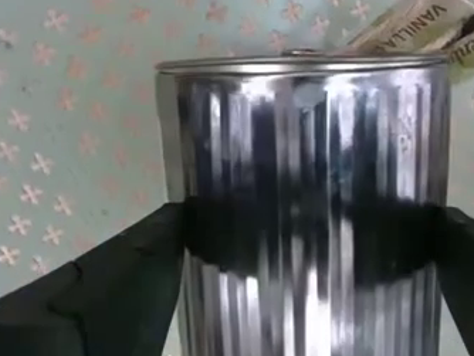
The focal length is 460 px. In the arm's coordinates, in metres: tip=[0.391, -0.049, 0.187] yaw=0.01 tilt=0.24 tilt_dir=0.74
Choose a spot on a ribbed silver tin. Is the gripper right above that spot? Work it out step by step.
Ribbed silver tin: at (307, 202)
Going straight down, the gripper lands at: (309, 224)
Error right in the picture ≈ -0.006 m
Error up in the picture ≈ 0.012 m
Picture right, in the arm's axes = (cos(yaw), sin(yaw)) = (cos(0.01), sin(0.01)) = (1.000, 0.010)
Picture up, in the arm's axes = (-sin(yaw), cos(yaw)) = (-0.010, 1.000)
Move = error right × picture right + error up × picture up = -0.006 × (1.000, 0.010) + 0.012 × (-0.010, 1.000) = (-0.006, 0.012) m
New position = tip + move = (0.391, -0.049) + (-0.006, 0.012) = (0.385, -0.037) m
Length of the move = √((-0.006)² + 0.012²) = 0.013 m
Lined up (within 0.02 m)? 0.013 < 0.02, so yes
